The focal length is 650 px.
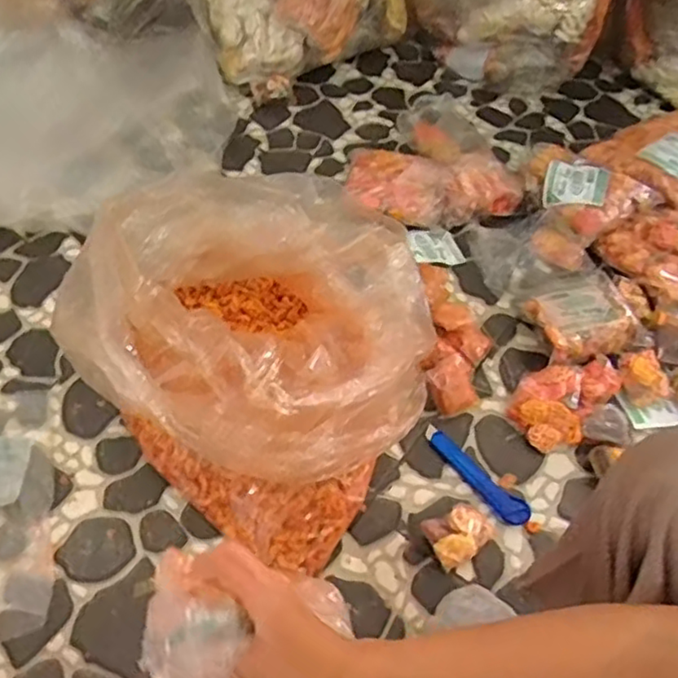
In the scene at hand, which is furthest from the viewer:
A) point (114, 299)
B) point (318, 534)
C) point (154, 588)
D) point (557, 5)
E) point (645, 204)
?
point (557, 5)

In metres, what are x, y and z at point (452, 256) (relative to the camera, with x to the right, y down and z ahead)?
(0.171, -0.125, 0.982)

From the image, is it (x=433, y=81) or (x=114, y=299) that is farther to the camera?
(x=433, y=81)

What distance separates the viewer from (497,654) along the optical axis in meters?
0.36

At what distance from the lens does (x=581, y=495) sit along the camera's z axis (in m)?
0.77

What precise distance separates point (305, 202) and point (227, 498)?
332mm

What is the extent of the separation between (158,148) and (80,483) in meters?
0.54

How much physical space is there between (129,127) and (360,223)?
0.49m

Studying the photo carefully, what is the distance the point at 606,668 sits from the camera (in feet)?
1.05

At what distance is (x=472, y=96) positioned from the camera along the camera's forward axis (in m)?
1.23

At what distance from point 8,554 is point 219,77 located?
2.616 feet

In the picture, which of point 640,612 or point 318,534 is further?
point 318,534

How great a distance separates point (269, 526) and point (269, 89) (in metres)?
0.78

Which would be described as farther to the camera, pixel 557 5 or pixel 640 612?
pixel 557 5

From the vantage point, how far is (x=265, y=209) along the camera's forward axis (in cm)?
71.3

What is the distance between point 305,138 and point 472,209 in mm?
324

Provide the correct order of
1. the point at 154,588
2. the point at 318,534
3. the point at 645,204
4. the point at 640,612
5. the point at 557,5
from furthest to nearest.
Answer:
the point at 557,5, the point at 645,204, the point at 318,534, the point at 154,588, the point at 640,612

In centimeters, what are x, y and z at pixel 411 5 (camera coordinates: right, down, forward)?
(13.2, -61.2, 119.6)

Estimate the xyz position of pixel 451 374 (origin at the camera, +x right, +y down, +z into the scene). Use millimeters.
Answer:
(138, 43, 797)

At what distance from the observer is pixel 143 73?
3.525 feet

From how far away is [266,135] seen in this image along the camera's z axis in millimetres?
1112

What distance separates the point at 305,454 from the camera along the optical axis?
0.61m

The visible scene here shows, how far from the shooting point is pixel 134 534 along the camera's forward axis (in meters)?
0.71
